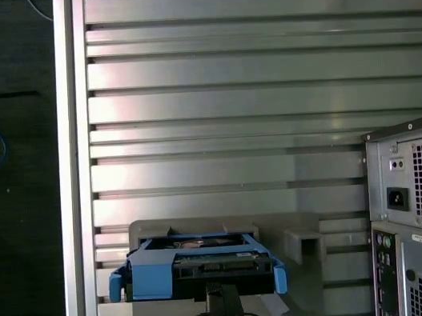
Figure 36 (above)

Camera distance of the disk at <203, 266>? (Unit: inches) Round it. 8 inches
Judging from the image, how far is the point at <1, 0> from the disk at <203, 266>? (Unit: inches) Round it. 58 inches
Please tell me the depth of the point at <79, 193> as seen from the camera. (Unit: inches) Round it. 14 inches
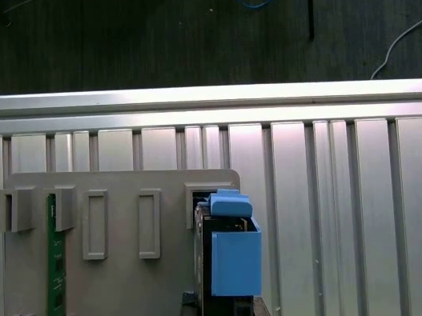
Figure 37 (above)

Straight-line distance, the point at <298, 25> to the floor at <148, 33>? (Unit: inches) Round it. 22 inches
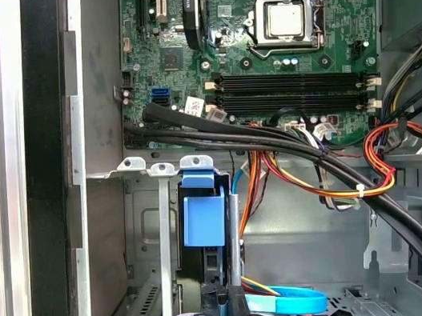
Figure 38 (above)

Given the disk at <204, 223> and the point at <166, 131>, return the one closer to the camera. The disk at <204, 223>
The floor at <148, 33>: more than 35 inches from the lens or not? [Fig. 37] Yep
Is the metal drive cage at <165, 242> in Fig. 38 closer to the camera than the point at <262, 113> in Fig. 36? Yep
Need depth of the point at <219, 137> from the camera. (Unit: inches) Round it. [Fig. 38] 9 inches
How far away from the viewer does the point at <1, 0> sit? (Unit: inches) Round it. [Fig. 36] 48 inches
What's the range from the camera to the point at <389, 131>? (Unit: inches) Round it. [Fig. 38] 12 inches
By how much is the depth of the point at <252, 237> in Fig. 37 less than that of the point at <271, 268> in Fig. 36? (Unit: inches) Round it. 4 inches
